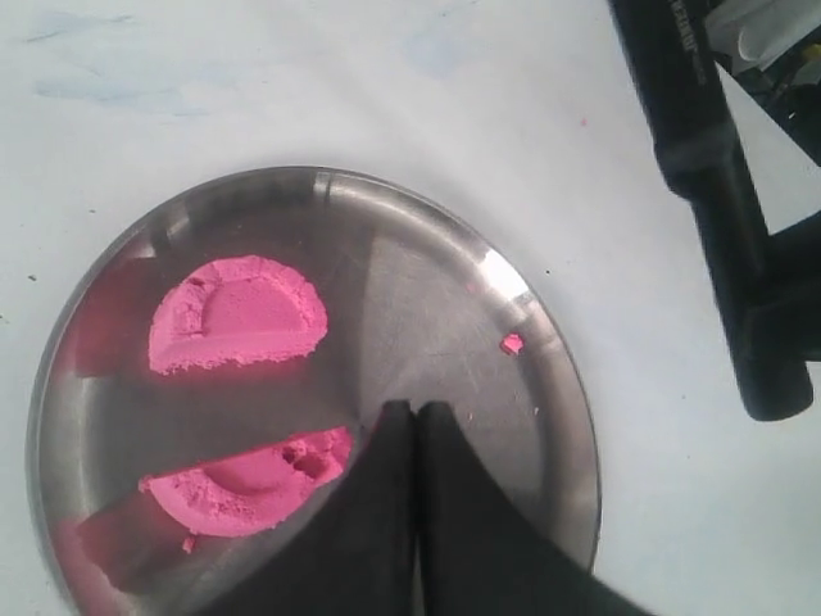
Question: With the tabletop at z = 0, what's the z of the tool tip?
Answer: 0.167 metres

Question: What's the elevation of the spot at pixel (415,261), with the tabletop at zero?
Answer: 0.000 metres

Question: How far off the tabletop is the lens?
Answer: 0.273 metres

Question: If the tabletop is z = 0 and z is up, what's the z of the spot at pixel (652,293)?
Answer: 0.000 metres

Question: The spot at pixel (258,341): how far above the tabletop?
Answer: 0.026 metres

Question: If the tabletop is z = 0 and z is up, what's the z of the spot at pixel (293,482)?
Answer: 0.027 metres

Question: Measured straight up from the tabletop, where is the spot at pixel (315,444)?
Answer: 0.027 metres

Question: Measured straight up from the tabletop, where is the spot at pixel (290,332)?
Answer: 0.028 metres

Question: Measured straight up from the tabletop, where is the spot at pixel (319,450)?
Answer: 0.027 metres

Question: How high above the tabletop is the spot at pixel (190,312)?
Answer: 0.032 metres

